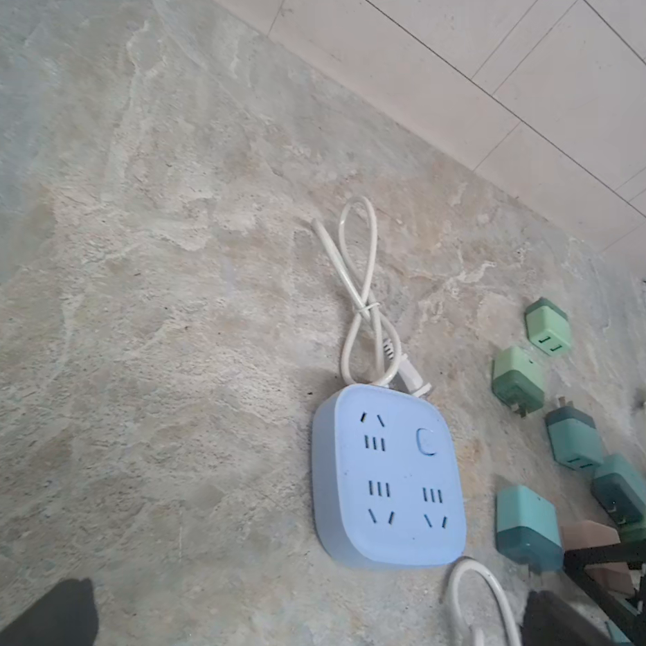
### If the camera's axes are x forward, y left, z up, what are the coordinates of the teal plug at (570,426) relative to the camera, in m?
(0.425, -0.239, -0.077)

